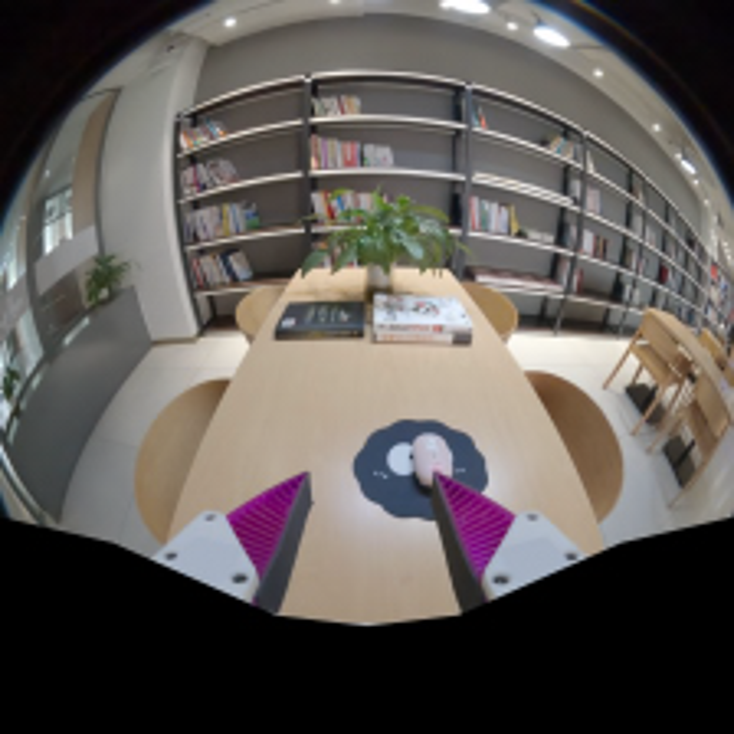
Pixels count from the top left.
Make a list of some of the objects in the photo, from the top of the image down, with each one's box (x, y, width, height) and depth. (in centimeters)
- green potted plant: [301, 190, 168, 102], 75.8 cm
- white book: [229, 249, 23, 33], 213.9 cm
- wooden table: [170, 269, 433, 354], 55.6 cm
- wooden chair: [462, 282, 56, 62], 107.2 cm
- wooden chair: [236, 285, 49, 56], 108.5 cm
- white book: [374, 295, 98, 39], 78.4 cm
- black book: [275, 301, 89, 40], 80.0 cm
- wooden chair: [528, 370, 95, 151], 57.8 cm
- wooden chair: [134, 380, 95, 164], 52.9 cm
- black mouse pad: [354, 419, 134, 102], 45.6 cm
- pink computer mouse: [413, 433, 39, 55], 42.8 cm

